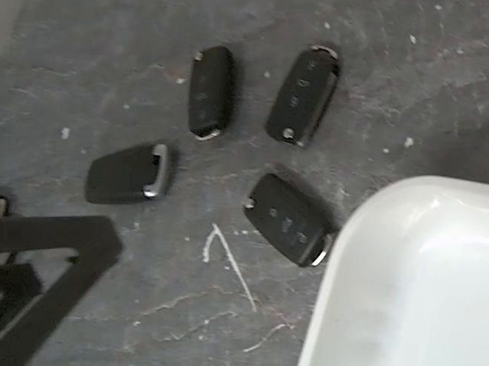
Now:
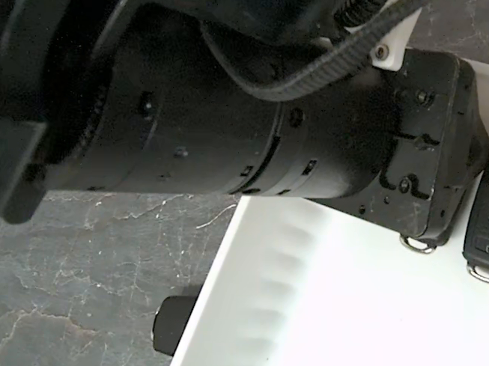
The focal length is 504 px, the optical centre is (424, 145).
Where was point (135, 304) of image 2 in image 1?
out of view
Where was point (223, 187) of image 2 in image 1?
moved
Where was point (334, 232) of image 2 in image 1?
[397, 358]
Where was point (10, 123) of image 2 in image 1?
moved
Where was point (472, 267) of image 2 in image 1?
out of view
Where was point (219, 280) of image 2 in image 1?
out of view
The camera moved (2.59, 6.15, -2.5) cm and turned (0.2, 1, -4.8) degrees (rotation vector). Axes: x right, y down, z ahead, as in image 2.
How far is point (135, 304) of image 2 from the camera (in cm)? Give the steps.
In image 1: out of view, so can't triangulate
Depth ≈ 34.3 cm
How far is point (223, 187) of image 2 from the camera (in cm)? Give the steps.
In image 1: it moved, so can't triangulate
Depth ≈ 14.7 cm
